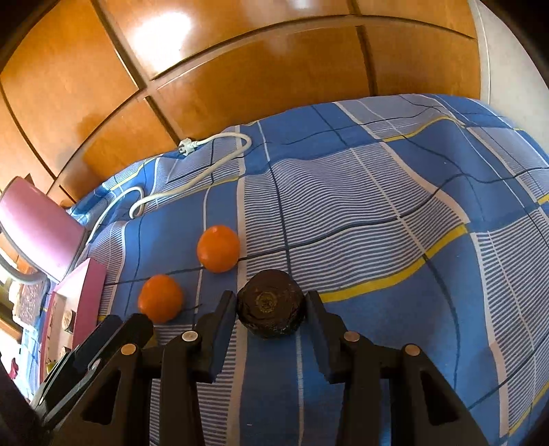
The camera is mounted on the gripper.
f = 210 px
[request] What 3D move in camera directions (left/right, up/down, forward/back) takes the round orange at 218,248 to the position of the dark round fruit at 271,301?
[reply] 3.9cm right, 2.5cm down and 4.9cm back.
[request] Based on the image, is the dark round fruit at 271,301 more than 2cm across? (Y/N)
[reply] Y.
